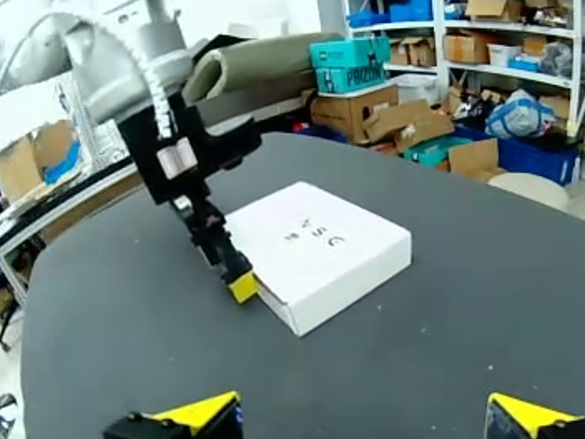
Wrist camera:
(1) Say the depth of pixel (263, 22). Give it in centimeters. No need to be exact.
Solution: The range from the camera to pixel (263, 22) is 296 centimeters.
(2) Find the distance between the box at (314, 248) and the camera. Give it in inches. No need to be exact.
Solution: The box at (314, 248) is at a depth of 14 inches.
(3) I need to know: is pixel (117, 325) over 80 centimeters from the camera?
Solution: No
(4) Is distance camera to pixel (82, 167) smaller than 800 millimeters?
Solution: No
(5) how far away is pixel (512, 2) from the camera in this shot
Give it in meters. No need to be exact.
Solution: Pixel (512, 2) sits 1.73 meters from the camera.
